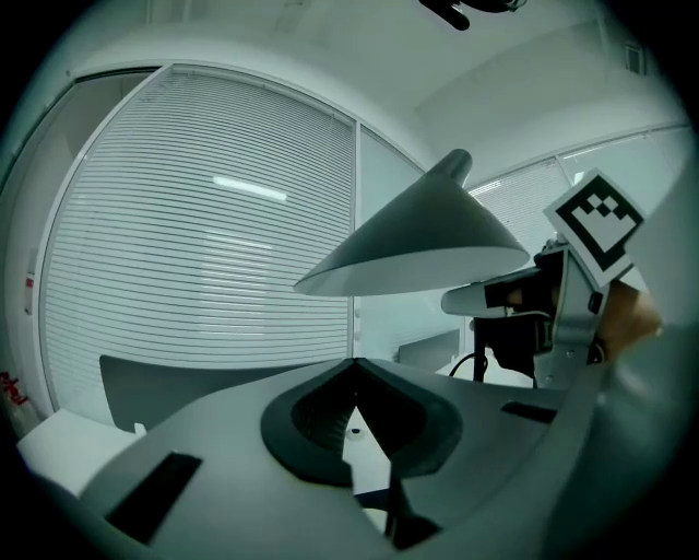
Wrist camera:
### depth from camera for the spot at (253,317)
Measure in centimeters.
approx. 45.5 cm

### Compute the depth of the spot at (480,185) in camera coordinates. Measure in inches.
approx. 47.6 in

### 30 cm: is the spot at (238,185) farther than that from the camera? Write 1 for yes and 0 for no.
1

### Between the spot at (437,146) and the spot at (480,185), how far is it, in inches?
approx. 27.0 in

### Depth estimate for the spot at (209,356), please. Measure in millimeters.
approx. 359 mm

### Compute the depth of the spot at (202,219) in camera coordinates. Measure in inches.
approx. 15.4 in

